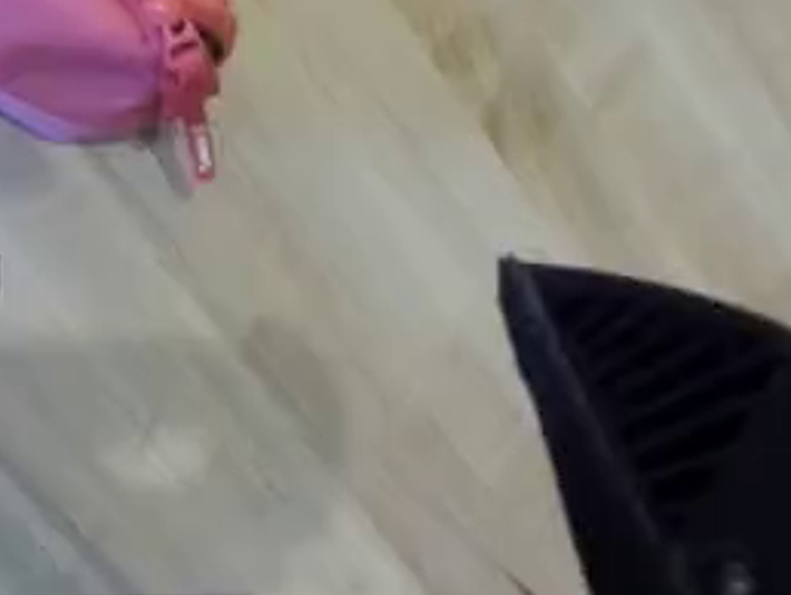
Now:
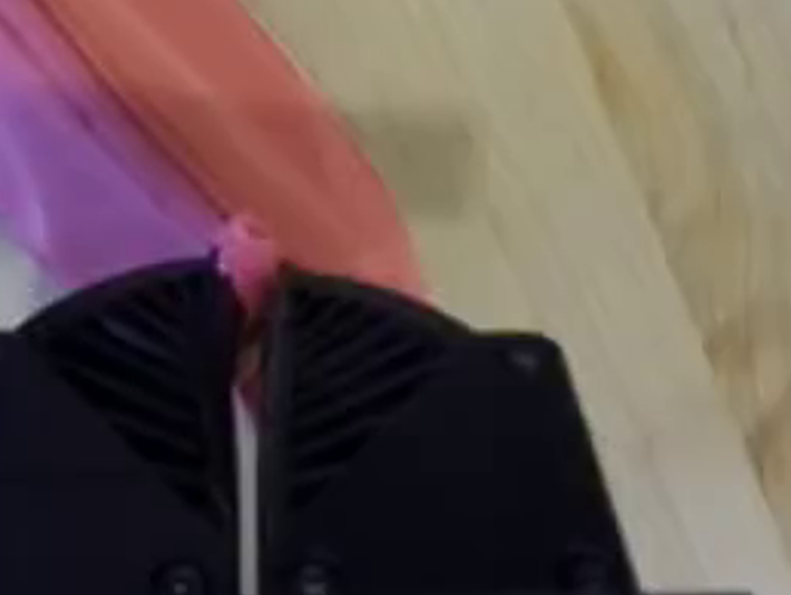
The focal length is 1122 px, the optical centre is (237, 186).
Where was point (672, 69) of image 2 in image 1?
out of view
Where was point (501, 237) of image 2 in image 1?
[261, 0]
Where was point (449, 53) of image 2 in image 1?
out of view
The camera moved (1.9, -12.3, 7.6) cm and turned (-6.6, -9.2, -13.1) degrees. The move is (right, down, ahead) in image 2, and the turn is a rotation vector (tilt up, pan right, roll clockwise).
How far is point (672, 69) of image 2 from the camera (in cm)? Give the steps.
Match in image 1: out of view, so can't triangulate
Estimated depth ≈ 33.9 cm
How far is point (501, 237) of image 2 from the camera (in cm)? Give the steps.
Match in image 1: (261, 0)
Lens distortion: small
Without the rotation = (261, 0) rotated by (6.6, 9.2, 13.1) degrees = (504, -108)
Shift in y = -108 - 237 = -345 px
Pixels from centre = -108 - 186 = -294 px
Depth = (focal length · move down - pixels from centre · move ahead) / shift = (1122 · (-12.3) - (-294) · 7.6) / (-345) = (-13800.6 - (-2234.4)) / (-345) = -11566.2 / (-345) = 33.5 cm
